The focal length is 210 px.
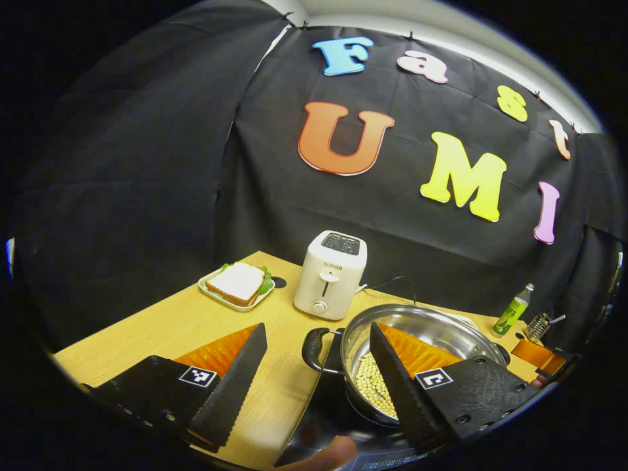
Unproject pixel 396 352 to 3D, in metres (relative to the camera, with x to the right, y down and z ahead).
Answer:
(0.048, 0.078, 0.099)

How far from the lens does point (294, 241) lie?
2.323 ft

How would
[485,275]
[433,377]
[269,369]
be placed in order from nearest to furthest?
1. [433,377]
2. [269,369]
3. [485,275]

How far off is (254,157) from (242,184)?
0.380 feet

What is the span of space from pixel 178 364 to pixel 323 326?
351mm

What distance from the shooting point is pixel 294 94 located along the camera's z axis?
1.955 feet

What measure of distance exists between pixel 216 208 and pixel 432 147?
0.797m

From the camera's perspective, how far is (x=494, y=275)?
55.0 cm

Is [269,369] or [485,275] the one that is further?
[485,275]

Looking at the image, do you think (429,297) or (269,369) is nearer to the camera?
(269,369)

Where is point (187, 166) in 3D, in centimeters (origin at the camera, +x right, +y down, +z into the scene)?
(-41.2, -25.3, 55.3)

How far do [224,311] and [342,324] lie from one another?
0.787 ft

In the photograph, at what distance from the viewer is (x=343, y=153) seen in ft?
2.105

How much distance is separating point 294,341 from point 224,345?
0.830 ft

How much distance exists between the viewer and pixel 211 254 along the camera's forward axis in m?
0.728

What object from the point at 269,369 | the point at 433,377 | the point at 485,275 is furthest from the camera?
the point at 485,275

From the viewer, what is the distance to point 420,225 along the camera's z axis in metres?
0.630

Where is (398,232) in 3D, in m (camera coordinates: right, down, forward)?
(0.274, -0.012, 0.643)

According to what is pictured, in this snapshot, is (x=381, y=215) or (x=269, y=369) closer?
(x=269, y=369)

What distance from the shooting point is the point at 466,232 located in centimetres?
59.2

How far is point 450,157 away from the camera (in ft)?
1.855

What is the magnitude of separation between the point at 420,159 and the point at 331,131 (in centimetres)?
31.9

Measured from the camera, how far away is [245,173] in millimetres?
687
